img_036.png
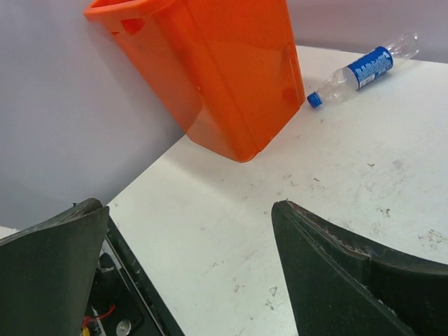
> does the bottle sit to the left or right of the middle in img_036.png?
right
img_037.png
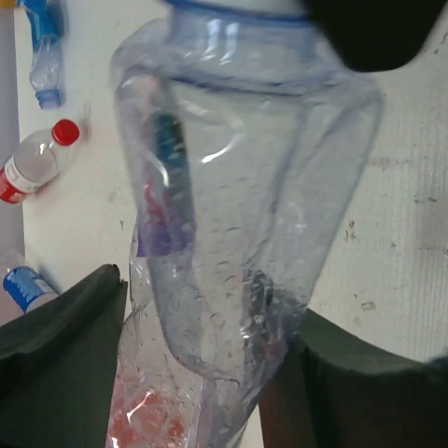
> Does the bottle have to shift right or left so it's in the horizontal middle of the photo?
right
